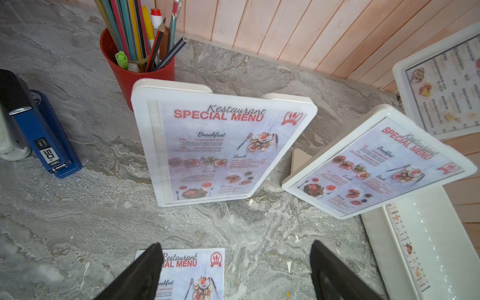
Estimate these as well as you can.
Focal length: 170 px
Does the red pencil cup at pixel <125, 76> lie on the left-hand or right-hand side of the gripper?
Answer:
I'd say left.
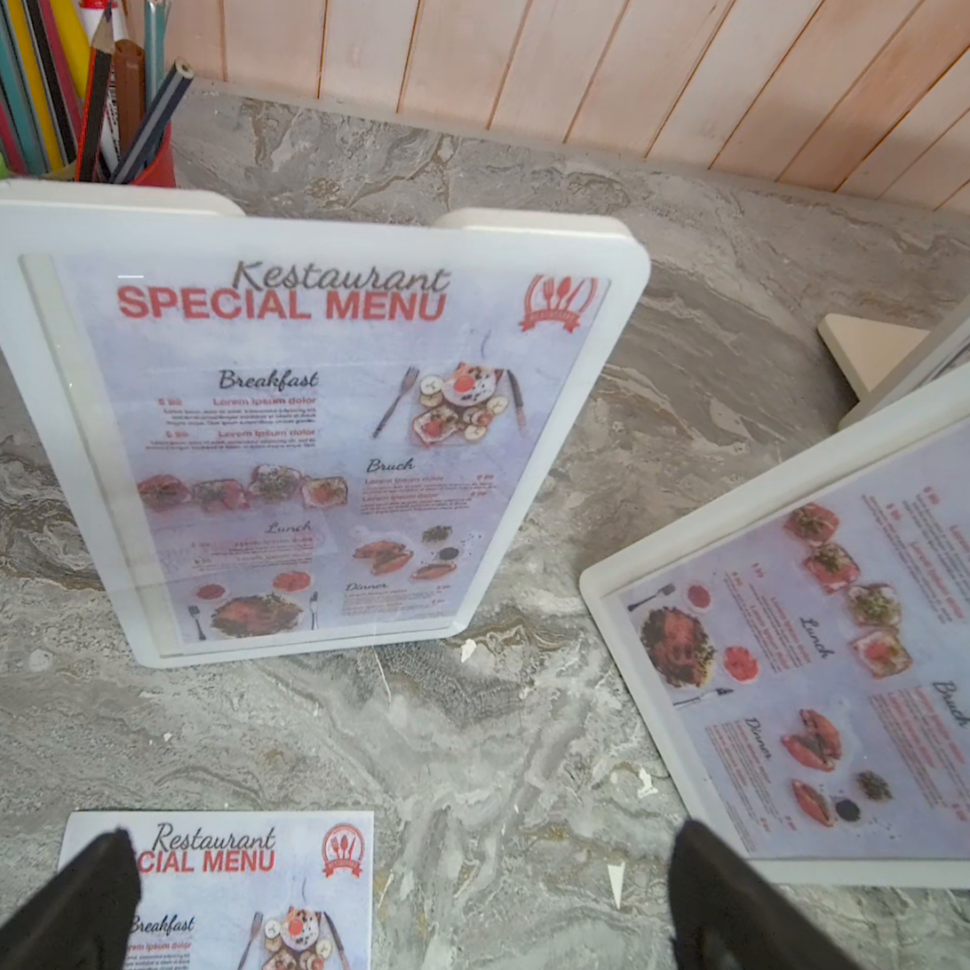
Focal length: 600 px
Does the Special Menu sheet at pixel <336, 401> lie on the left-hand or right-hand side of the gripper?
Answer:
I'd say left.
